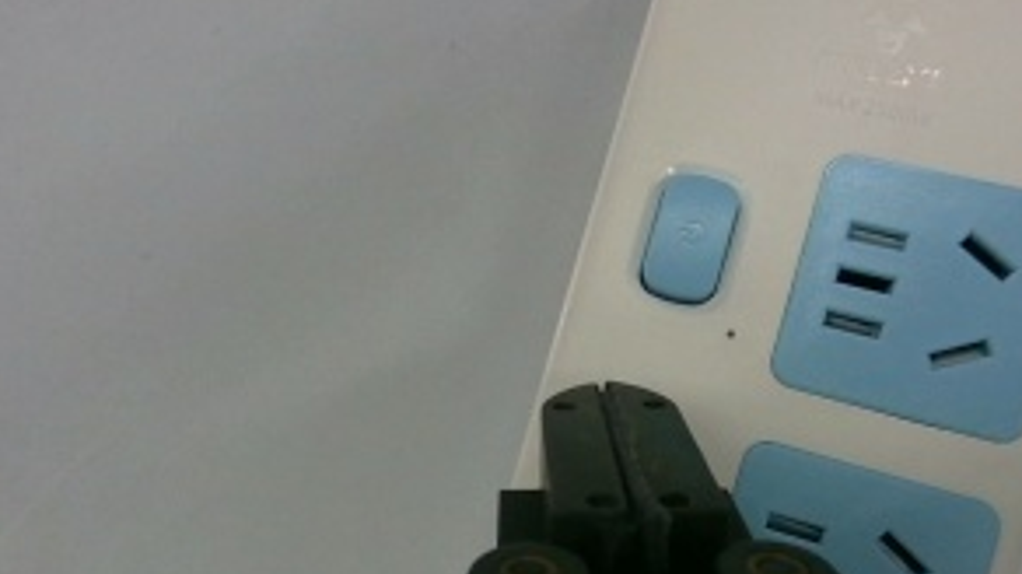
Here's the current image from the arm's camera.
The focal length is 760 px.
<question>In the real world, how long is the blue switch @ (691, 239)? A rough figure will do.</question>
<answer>End to end, the blue switch @ (691, 239) spans about 2 cm.</answer>
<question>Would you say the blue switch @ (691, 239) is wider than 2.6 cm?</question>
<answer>no</answer>
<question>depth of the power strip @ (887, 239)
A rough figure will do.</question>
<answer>The photo places the power strip @ (887, 239) at a depth of 11 cm.</answer>
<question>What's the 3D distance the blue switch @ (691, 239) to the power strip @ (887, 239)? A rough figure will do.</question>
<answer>A straight line from the blue switch @ (691, 239) to the power strip @ (887, 239) would be 3 cm long.</answer>
